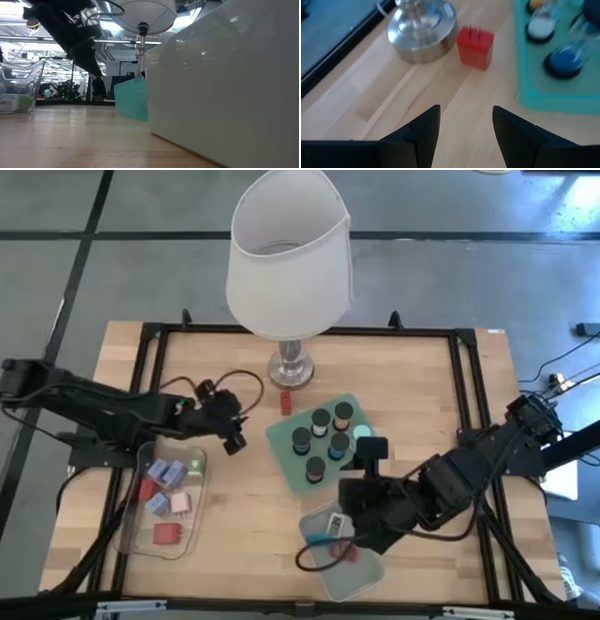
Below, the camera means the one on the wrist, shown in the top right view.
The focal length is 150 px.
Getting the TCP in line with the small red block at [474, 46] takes 2 cm to the right and 4 cm up.
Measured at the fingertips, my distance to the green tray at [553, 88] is 16 cm.
